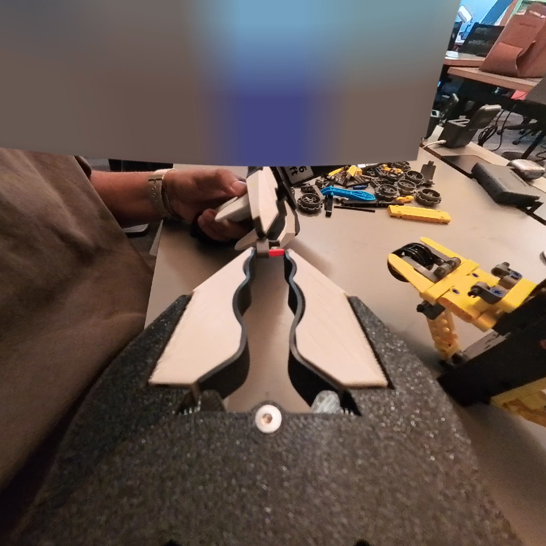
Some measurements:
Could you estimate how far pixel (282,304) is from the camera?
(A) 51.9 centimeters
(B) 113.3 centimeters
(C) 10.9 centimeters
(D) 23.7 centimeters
(D)
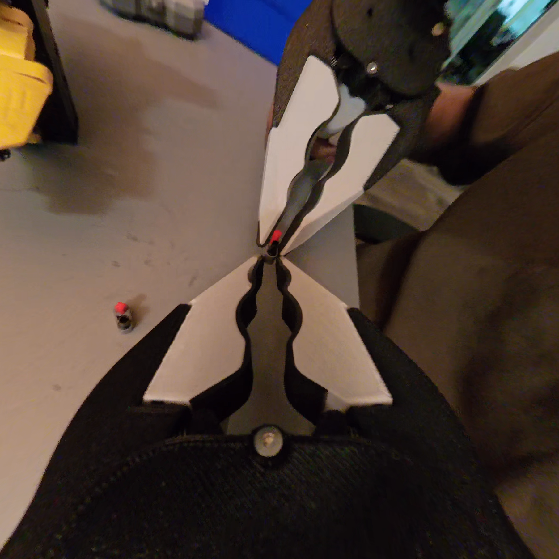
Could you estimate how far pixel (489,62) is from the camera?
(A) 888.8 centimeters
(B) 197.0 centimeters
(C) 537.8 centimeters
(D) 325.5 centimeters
(D)
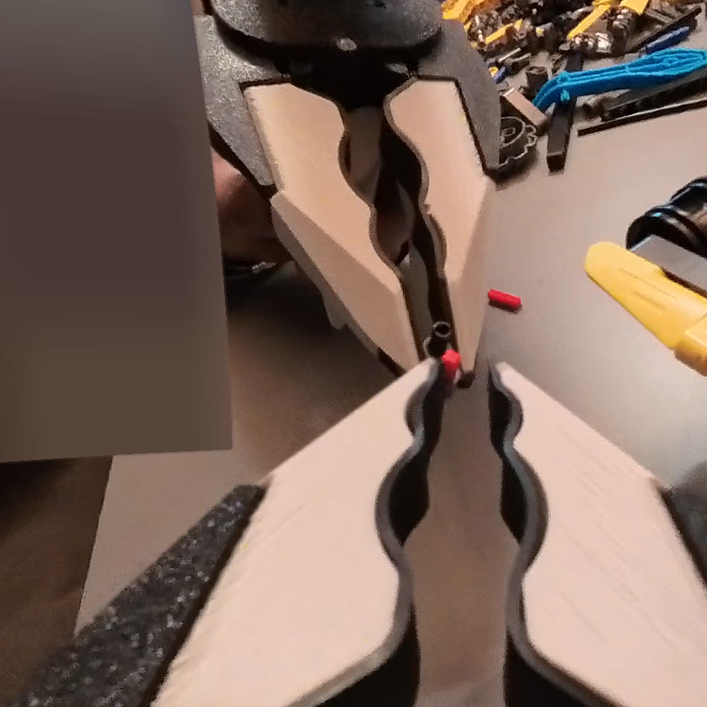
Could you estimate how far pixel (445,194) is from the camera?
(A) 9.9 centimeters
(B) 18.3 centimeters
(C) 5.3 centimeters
(B)
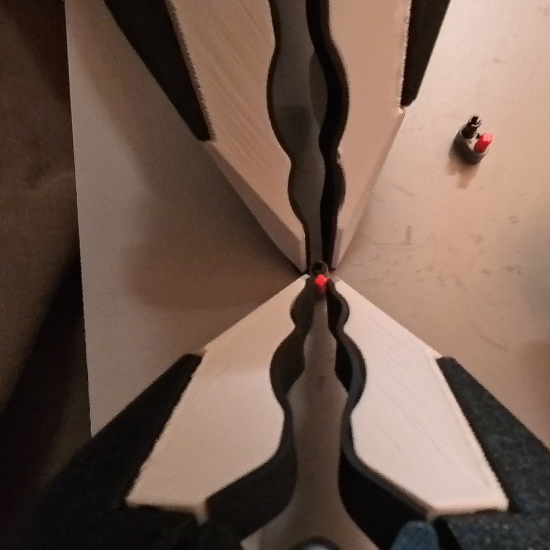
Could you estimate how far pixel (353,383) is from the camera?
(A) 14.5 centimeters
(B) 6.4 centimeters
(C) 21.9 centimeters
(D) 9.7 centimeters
(D)
